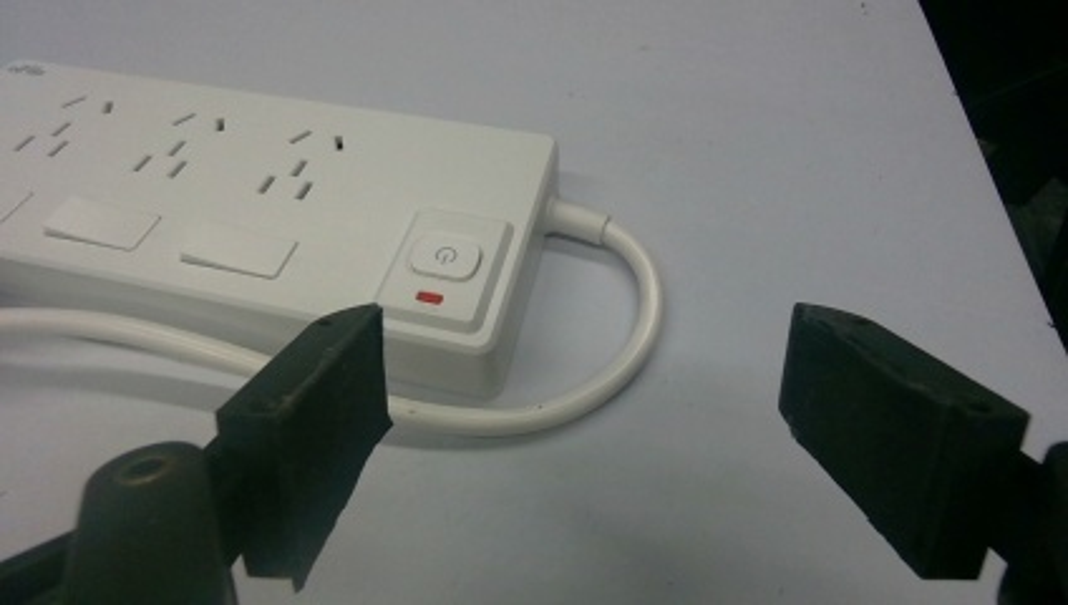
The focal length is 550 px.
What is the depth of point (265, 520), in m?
0.07
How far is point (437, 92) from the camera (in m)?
0.24
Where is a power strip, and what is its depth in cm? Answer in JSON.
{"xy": [225, 213], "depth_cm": 16.0}
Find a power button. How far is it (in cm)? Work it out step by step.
Pixel: (447, 255)
Opposite edges: (411, 250), (478, 262)
Size in the image = √((478 - 411)² + (262 - 250)²) = 68 px
True size ≈ 1.9 cm
Distance from the camera = focal length · true size / size in the image = 550 · 1.9 / 68 = 15.4 cm
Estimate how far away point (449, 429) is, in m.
0.14
